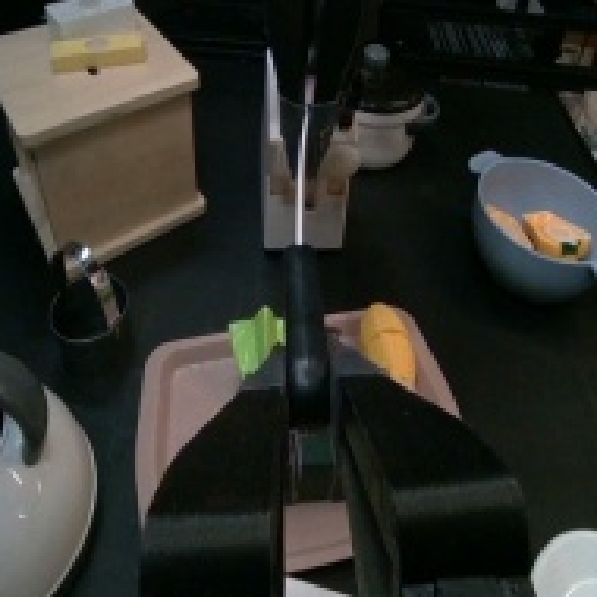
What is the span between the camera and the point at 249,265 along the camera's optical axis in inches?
18.90

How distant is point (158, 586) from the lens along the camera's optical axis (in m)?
0.071

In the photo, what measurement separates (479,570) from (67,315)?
393mm

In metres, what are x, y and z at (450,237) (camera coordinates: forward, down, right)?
(0.525, -0.049, 0.163)

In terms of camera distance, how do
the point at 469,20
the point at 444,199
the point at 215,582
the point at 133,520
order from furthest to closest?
the point at 469,20
the point at 444,199
the point at 133,520
the point at 215,582

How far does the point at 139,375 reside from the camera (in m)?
0.392

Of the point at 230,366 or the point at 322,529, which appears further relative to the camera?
the point at 230,366

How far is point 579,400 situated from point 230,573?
40.6 centimetres

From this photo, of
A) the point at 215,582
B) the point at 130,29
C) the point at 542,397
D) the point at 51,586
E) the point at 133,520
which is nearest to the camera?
the point at 215,582

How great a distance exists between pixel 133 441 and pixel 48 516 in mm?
84

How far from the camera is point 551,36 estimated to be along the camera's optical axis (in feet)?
2.730

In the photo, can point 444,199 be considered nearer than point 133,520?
No

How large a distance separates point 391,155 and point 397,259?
0.442ft

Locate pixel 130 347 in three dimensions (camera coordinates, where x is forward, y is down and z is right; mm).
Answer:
(410, 31, -142)

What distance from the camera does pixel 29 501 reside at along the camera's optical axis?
26.9 cm

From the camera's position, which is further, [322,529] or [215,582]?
[322,529]

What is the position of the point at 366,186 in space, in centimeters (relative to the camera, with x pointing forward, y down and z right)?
(57.1, -9.7, 7.8)

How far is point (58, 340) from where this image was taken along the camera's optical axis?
374 millimetres

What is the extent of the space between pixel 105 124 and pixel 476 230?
0.350m

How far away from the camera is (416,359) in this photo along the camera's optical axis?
40.0cm

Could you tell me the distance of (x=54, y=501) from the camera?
0.281m

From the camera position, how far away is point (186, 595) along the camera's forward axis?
0.072m

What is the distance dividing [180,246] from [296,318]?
14.89 inches
